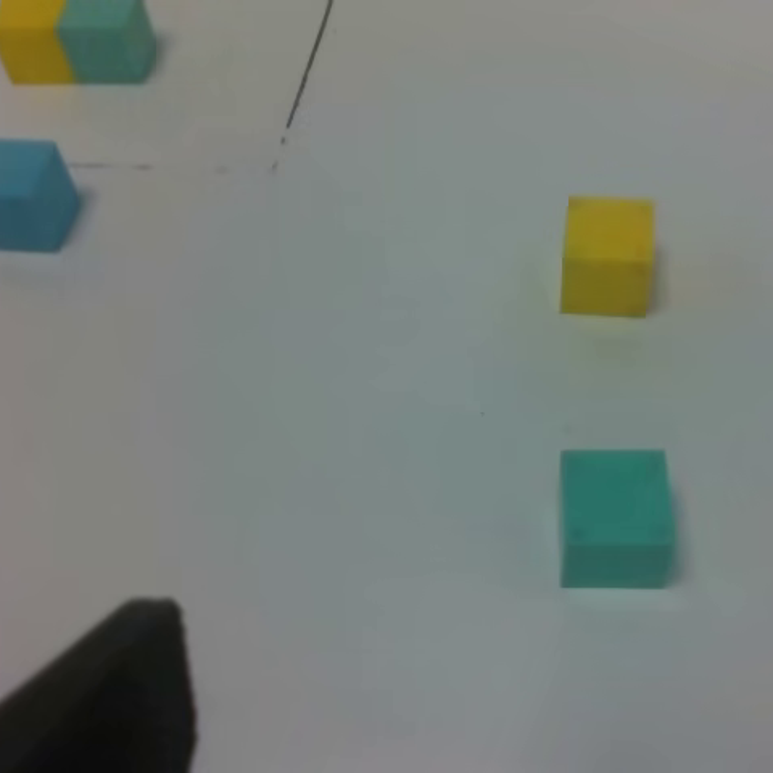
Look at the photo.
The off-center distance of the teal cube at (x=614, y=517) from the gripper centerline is 5.3 cm to the right.
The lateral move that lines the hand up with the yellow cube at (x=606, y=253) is 6.2 cm to the right.
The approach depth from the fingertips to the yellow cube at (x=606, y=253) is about 33.0 cm.
